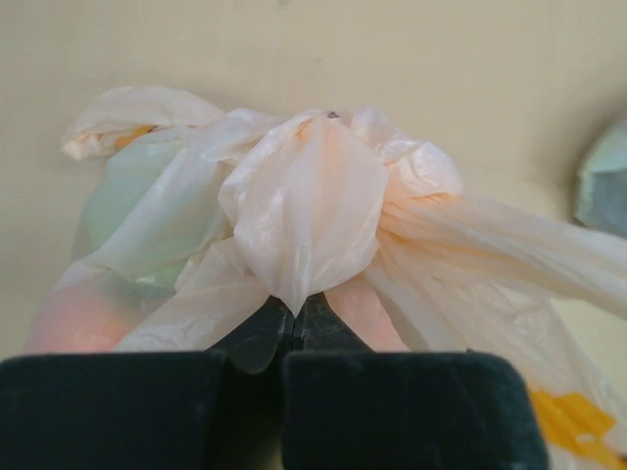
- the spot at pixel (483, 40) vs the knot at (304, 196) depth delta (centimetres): 22.9
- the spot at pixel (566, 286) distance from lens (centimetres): 11.4
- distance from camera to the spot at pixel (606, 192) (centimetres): 31.2
